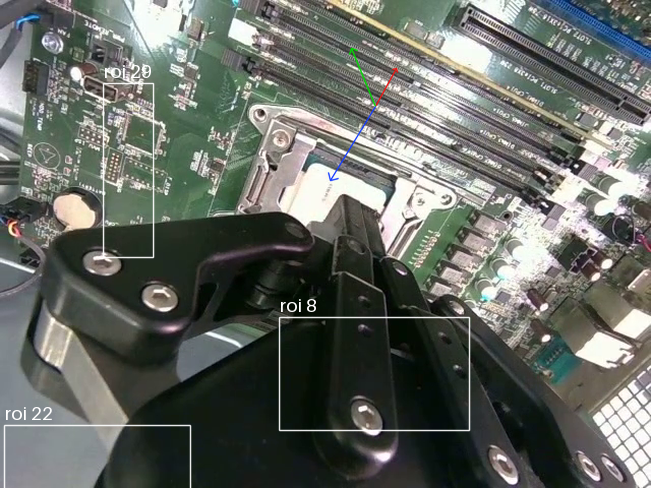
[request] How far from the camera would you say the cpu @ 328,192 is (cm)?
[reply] 18.5
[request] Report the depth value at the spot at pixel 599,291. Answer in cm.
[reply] 20.7
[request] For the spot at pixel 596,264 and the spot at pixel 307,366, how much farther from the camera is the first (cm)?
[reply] 12.0
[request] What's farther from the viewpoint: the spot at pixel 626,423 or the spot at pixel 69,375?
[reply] spot at pixel 626,423
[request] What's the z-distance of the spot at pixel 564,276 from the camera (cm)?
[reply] 21.2
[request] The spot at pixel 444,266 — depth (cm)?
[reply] 20.7
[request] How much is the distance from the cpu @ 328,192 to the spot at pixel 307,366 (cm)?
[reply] 11.7
